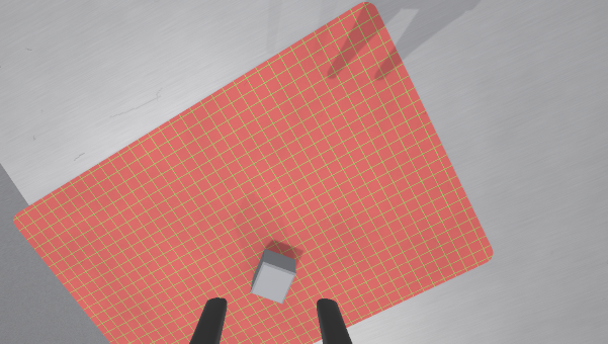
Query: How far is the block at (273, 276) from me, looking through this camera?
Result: About 0.250 meters
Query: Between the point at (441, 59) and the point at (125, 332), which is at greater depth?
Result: The point at (125, 332)
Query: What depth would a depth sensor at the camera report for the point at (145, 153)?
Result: About 0.241 meters
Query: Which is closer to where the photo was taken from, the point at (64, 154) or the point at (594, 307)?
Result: The point at (64, 154)
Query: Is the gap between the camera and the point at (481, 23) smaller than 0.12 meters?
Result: No
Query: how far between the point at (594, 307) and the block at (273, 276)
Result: About 0.277 meters
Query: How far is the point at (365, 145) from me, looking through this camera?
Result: About 0.251 meters
